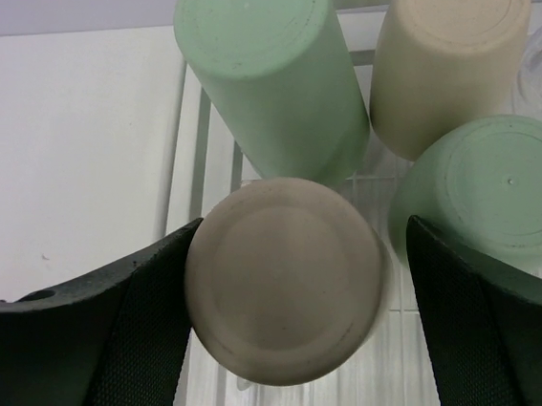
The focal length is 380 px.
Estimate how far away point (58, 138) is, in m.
0.347
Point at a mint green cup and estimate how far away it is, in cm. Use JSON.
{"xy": [504, 183], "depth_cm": 12.5}
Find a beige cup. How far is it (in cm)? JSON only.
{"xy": [452, 35], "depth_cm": 14.6}
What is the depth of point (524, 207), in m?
0.122
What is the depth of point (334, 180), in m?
0.233
